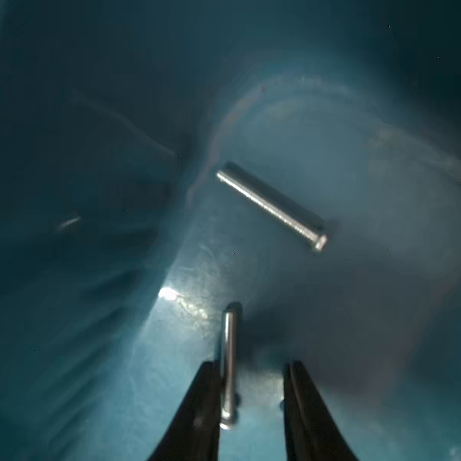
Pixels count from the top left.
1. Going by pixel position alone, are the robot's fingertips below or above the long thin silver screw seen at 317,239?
In the shot, the robot's fingertips are below the long thin silver screw seen at 317,239.
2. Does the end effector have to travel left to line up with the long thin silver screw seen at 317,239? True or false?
False
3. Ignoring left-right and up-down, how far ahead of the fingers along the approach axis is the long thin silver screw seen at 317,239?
Roughly 18 mm ahead of the tips.
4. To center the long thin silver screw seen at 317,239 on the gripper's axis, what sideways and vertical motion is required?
Shift 19 mm to the right and 45 mm up.
